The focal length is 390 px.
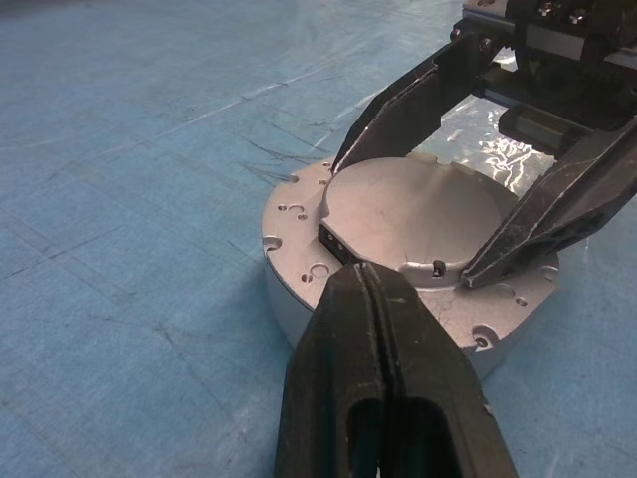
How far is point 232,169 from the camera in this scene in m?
0.199

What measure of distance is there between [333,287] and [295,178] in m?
0.067

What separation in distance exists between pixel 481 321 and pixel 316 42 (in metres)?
0.322

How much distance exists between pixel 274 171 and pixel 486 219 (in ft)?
0.375

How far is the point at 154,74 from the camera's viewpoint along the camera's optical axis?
0.881ft

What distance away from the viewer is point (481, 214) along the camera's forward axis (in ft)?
0.398

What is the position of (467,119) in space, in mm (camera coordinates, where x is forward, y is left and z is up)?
(272, -102, 87)

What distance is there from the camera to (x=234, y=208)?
6.99 inches

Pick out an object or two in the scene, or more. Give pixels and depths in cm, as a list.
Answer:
- motor housing (298, 255): 11.4 cm

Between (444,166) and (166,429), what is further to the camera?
(444,166)

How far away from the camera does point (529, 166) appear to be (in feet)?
0.754

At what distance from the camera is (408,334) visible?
69 millimetres

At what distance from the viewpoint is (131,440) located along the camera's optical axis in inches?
4.19

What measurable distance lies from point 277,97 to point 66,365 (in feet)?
0.668

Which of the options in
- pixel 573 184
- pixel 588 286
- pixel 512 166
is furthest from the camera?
pixel 512 166

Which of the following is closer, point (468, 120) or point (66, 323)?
point (66, 323)

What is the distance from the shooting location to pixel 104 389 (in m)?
0.115

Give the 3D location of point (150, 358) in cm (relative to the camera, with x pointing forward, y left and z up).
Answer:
(12.4, 5.4, -3.7)
